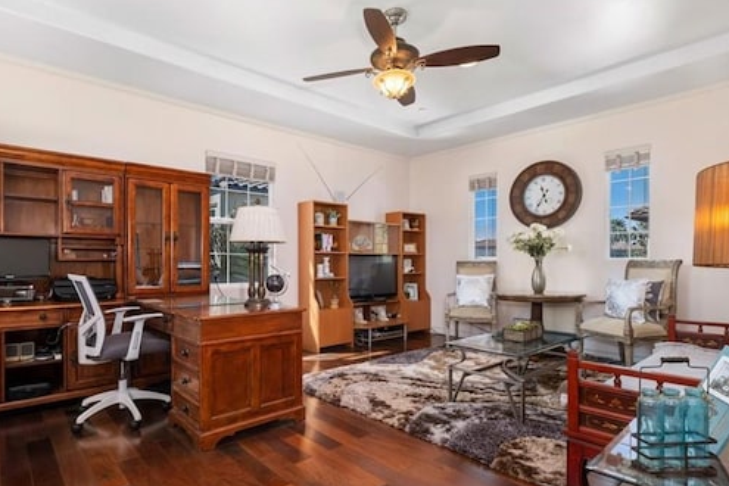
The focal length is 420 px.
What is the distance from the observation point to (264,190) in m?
5.21

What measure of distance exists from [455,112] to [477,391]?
11.4 ft

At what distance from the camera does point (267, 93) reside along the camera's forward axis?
4258mm

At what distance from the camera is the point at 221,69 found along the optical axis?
12.8 feet

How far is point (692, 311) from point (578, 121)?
2.44 m

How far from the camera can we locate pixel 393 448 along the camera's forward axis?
252 centimetres

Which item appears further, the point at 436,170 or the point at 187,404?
the point at 436,170

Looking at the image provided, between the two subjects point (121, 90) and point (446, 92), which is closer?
point (121, 90)

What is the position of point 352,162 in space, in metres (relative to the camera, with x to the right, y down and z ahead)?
(-0.19, -1.17, 6.20)

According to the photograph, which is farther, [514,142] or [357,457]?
[514,142]

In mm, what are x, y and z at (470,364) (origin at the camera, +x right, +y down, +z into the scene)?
(1084, 1267, 4338)

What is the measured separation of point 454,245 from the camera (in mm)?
6402

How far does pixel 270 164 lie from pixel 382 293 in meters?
2.35

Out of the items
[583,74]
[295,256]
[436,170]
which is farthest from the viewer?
[436,170]

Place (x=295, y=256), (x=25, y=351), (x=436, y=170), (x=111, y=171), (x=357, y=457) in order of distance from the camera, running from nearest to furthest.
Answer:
(x=357, y=457), (x=25, y=351), (x=111, y=171), (x=295, y=256), (x=436, y=170)

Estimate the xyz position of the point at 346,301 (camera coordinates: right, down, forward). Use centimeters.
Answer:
(-25, 78, 546)

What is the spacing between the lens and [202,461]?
2277 mm

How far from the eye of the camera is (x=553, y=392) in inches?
139

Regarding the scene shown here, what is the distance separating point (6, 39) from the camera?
122 inches

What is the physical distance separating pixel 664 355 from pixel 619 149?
288 centimetres

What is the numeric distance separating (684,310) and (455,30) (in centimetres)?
365

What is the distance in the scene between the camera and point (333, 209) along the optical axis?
5571mm

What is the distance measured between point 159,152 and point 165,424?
278 cm
